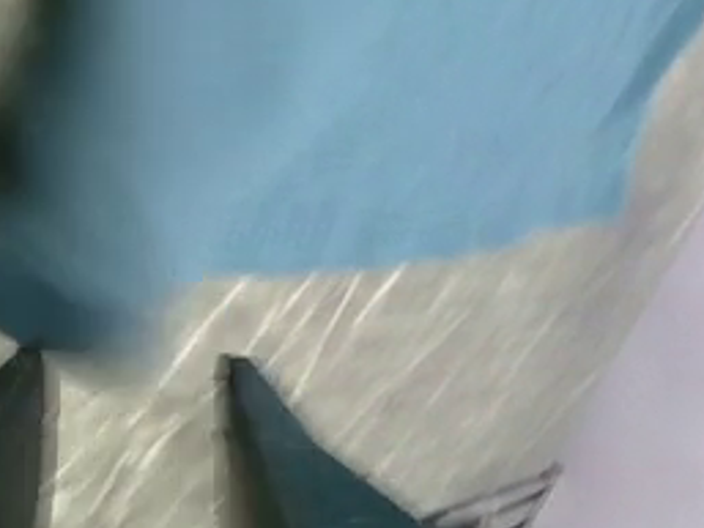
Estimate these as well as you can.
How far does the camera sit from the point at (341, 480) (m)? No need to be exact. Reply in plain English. Along the camera's viewing axis, the point at (341, 480) is 0.10 m out.
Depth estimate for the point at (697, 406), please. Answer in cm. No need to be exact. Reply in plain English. From the lens, the point at (697, 406) is about 80 cm away.
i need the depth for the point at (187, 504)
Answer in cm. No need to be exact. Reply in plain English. Relative to the camera, the point at (187, 504) sits at a depth of 31 cm.
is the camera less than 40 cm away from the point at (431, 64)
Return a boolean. True
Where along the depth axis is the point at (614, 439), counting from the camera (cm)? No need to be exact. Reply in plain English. The z-distance from the camera to the point at (614, 439) is 82 cm.
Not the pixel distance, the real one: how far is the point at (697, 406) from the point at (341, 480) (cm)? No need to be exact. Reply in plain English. The point at (341, 480) lies at a distance from the point at (697, 406) of about 75 cm.
